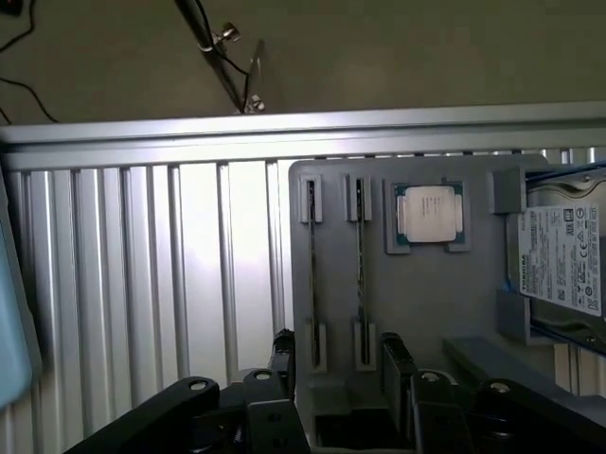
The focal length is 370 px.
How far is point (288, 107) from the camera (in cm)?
110.4
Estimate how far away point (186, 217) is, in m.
0.30
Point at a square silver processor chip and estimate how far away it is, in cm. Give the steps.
Pixel: (430, 210)
Edge pixels: (398, 215), (462, 212)
Apparent size = sqrt((462 - 398)^2 + (215 - 212)^2) = 64 px
True size ≈ 4.9 cm
Distance = focal length * true size / apparent size = 370 * 4.9 / 64 = 28.3 cm
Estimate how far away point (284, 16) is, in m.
1.12
